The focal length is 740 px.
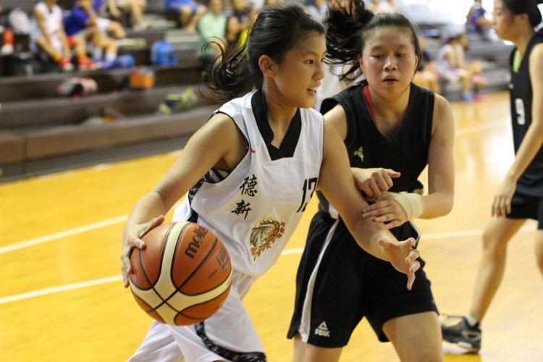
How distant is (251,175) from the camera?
2342 millimetres

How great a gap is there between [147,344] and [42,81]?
8.13 meters

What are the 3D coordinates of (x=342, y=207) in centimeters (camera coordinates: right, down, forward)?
(24, 9, 256)

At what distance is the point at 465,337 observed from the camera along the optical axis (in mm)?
3750

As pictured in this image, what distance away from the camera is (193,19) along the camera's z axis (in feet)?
43.8

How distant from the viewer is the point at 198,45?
42.5 ft

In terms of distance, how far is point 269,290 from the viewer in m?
4.75

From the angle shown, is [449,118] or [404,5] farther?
[404,5]

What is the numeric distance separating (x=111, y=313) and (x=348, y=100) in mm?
2236

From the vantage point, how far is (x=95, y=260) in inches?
211

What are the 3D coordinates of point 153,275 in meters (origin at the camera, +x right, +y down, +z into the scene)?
(-0.32, 0.26, 2.01)

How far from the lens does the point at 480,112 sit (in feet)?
47.4

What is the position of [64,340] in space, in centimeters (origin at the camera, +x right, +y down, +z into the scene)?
(-112, 86, 399)

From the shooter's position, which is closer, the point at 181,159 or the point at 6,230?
the point at 181,159

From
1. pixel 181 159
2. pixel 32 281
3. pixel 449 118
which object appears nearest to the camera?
pixel 181 159

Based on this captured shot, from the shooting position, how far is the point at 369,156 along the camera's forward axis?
9.38ft

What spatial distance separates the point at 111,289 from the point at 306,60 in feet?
9.47

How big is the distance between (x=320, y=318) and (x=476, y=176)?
19.2ft

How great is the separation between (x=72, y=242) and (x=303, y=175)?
12.5 feet

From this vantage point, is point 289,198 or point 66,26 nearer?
point 289,198

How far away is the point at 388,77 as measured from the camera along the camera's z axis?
2725 millimetres

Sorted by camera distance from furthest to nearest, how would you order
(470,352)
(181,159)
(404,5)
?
(404,5) > (470,352) > (181,159)

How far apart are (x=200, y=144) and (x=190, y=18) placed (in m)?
11.6
